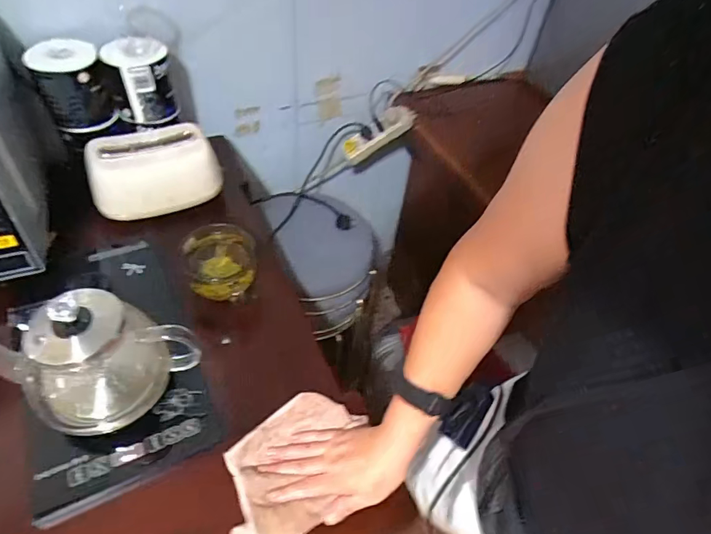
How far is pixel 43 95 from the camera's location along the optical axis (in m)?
0.681

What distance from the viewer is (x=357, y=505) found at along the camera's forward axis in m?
0.489

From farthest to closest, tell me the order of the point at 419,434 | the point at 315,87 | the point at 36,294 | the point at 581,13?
the point at 581,13 → the point at 315,87 → the point at 36,294 → the point at 419,434

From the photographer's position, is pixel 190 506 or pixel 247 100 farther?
pixel 247 100

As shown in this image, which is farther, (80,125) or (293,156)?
(293,156)

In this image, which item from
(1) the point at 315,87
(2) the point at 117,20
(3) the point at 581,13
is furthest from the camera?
(3) the point at 581,13

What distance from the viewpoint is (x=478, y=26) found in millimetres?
925

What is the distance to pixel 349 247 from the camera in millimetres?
923

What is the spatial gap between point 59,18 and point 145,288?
0.480 metres

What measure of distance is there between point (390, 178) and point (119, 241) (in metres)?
0.711

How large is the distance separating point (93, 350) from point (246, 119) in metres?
0.617

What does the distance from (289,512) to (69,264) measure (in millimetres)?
449

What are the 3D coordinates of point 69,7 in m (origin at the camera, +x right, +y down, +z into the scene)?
(-0.446, -0.405, 0.715)

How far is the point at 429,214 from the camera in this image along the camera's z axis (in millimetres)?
1214

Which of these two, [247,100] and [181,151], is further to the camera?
[247,100]

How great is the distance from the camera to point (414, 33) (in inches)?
32.12

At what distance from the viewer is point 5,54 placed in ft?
2.245

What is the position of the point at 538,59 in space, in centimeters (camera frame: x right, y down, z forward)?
(42.1, -47.6, 105.4)

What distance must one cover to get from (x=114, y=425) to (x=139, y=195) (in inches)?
14.15

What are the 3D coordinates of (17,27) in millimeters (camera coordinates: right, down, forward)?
(-589, -417, 800)

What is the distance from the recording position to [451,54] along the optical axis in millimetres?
947

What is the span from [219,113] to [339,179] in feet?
1.023

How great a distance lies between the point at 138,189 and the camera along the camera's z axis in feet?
2.295
